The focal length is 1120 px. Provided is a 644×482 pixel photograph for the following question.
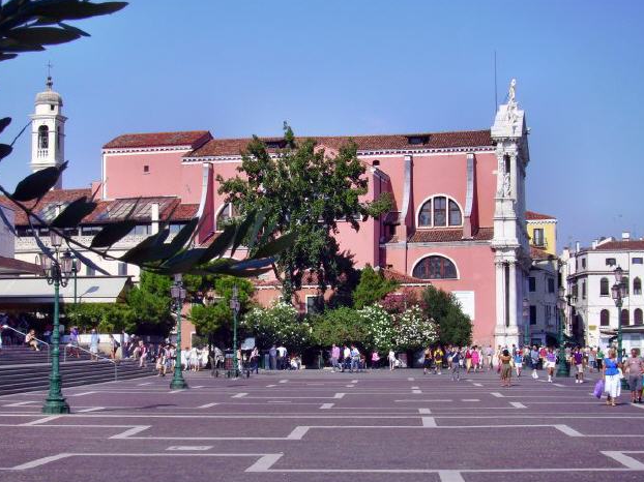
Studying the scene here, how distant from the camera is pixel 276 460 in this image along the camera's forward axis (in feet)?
53.3

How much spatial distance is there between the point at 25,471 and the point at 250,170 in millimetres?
44561

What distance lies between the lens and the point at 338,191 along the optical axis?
193 feet

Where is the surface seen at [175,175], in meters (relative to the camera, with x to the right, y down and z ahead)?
(-9.45, -4.24, 72.46)

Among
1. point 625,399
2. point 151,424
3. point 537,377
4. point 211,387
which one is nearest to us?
point 151,424

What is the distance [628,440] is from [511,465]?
487 cm

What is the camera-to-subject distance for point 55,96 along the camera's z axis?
251 ft

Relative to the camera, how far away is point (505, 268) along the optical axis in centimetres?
6610

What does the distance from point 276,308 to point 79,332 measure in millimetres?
9957

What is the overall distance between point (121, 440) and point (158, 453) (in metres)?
2.57

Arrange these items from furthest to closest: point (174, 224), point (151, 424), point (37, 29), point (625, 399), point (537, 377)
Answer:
point (537, 377) → point (625, 399) → point (151, 424) → point (174, 224) → point (37, 29)

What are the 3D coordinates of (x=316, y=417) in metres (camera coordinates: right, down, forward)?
(-0.13, 3.97, 25.23)

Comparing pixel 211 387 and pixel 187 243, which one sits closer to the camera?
pixel 187 243

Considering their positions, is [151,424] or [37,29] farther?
[151,424]

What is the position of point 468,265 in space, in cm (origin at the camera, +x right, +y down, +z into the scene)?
(866, 144, 6636)

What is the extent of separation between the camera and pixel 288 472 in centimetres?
1476

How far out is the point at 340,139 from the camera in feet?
241

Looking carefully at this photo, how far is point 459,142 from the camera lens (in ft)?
233

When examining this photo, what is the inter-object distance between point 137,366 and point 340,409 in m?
24.0

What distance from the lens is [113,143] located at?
73.0 m

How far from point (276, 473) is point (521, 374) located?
3983 cm

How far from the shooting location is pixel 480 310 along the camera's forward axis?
216ft

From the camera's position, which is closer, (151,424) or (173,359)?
(151,424)
